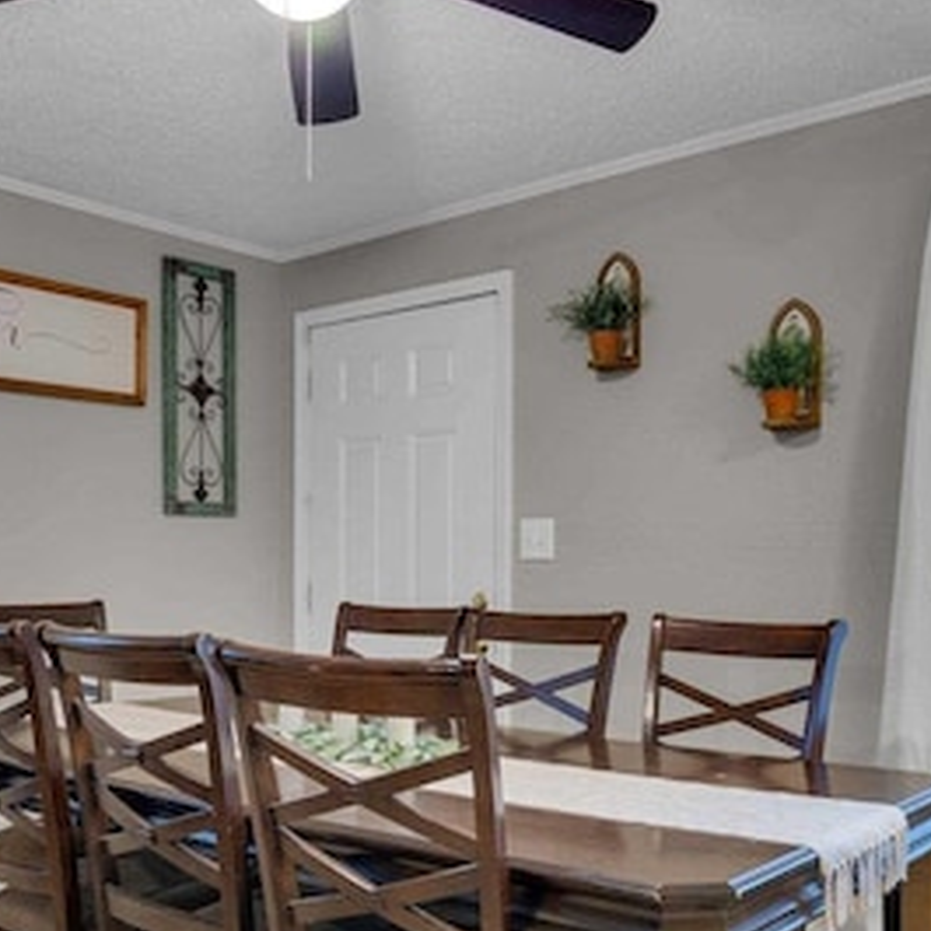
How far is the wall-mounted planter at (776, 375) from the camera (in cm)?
302.7
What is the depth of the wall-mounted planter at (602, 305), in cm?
337.3
